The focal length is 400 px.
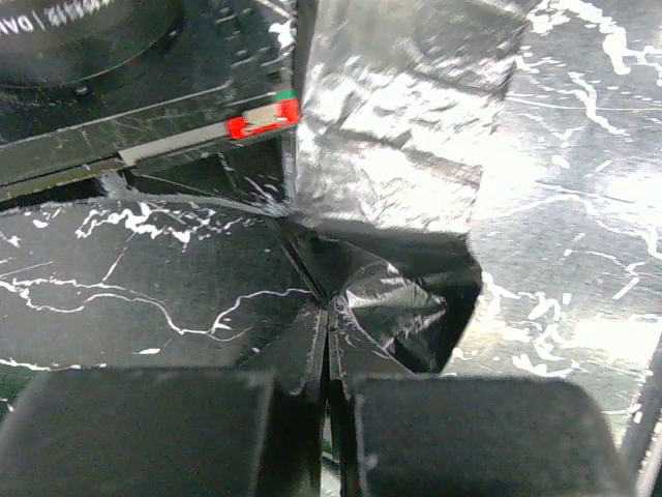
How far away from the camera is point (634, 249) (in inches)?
8.97

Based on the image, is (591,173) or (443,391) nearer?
(443,391)

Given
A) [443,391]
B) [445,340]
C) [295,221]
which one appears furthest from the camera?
[445,340]

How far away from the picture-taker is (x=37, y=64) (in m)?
0.09

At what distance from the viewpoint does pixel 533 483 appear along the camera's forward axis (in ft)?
0.10

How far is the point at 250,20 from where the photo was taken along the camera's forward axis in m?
0.11

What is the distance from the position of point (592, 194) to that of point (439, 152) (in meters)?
0.09

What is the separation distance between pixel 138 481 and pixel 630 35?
0.28 metres

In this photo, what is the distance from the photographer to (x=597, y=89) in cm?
20.9

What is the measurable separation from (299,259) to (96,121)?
12.9 cm

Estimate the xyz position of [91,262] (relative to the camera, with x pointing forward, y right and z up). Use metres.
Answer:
(0.209, -0.126, -0.005)

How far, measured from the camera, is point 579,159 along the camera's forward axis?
216 mm

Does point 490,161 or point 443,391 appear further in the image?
point 490,161

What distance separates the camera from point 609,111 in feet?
0.70

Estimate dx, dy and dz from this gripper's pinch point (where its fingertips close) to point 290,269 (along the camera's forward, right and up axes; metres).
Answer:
(0.068, -0.021, 0.010)

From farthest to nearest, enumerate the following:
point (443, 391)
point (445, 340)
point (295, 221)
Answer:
point (445, 340)
point (295, 221)
point (443, 391)

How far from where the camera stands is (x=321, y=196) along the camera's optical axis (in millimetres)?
207

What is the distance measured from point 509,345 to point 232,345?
0.521ft

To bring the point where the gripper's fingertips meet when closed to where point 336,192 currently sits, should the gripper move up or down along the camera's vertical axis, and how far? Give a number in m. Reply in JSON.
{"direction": "up", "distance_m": 0.050}

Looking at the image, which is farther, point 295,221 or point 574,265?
point 574,265

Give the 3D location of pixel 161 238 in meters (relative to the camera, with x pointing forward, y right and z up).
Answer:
(0.209, -0.089, 0.007)

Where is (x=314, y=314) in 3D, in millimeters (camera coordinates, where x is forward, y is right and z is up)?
(122, -5, -19)

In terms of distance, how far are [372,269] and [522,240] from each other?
87mm

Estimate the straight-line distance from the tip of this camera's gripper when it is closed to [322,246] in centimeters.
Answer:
5.6

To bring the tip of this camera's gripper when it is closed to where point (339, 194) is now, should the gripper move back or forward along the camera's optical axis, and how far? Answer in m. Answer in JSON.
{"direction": "forward", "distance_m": 0.059}

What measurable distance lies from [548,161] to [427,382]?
0.699 ft

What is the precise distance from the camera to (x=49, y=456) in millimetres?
30
